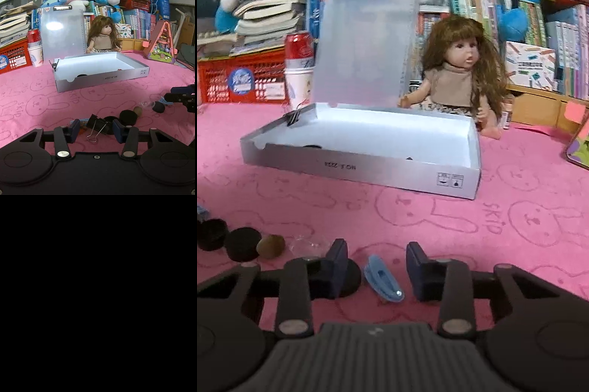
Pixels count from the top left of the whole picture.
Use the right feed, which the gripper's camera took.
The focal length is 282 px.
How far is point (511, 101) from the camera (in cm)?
50.2
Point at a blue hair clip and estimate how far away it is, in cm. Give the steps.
Location: (382, 278)
Edges: (371, 288), (392, 274)
Size in pixels = √((392 - 371)² + (288 - 274)²) = 25 px
Real size ≈ 1.7 cm
Depth = focal length · real size / size in pixels = 282 · 1.7 / 25 = 19.2 cm
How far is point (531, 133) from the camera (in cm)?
51.2
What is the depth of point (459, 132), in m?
0.466
